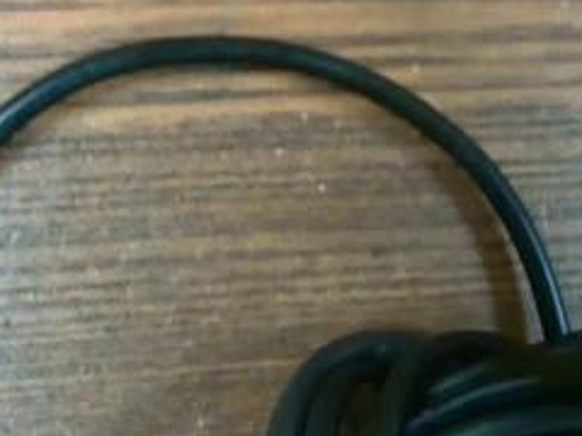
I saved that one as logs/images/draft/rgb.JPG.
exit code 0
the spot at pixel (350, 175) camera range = 10.4 centimetres
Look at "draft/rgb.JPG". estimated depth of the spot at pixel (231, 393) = 10.2 centimetres
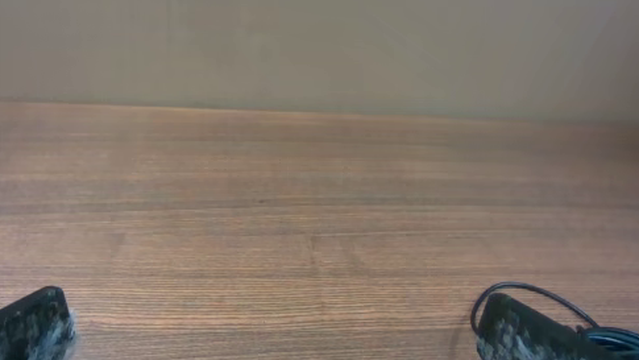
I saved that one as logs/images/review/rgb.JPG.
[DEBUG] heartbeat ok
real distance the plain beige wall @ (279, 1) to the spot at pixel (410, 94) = 24.0 centimetres
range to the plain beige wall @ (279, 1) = 55.1 centimetres
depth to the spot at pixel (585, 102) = 71.8 centimetres
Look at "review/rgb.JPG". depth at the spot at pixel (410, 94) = 65.7 centimetres
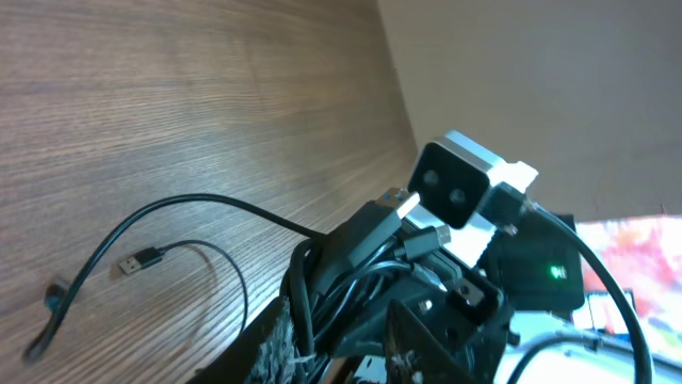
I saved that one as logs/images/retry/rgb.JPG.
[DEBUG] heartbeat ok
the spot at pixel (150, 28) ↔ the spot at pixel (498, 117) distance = 65.1 centimetres
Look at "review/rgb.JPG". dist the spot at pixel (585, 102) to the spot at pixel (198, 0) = 62.1 centimetres
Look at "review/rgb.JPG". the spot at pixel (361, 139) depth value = 57.6 centimetres
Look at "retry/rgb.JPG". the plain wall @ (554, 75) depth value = 65.6 centimetres
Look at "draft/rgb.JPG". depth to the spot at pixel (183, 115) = 10.2 centimetres
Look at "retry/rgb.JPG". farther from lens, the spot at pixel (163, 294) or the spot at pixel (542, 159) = The spot at pixel (542, 159)
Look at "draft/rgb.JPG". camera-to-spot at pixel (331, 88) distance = 10.4 centimetres
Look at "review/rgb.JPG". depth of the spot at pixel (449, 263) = 38.7 centimetres
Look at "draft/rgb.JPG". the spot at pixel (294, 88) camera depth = 10.3 centimetres
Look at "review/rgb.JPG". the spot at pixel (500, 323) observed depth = 9.3 centimetres
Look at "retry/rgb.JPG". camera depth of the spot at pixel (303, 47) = 51.0 centimetres
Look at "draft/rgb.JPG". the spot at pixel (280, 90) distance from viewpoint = 10.3 centimetres
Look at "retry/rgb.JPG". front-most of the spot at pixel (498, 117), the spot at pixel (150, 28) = The spot at pixel (150, 28)
